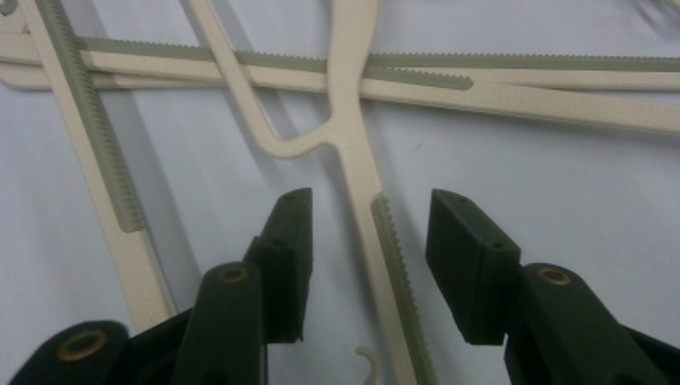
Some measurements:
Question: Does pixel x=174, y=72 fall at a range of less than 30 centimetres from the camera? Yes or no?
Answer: Yes

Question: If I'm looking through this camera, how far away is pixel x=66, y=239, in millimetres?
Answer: 122 millimetres

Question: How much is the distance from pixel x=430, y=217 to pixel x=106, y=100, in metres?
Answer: 0.126 metres

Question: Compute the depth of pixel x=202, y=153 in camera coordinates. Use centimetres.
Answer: 12.8 centimetres

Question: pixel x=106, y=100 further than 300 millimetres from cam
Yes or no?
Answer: No

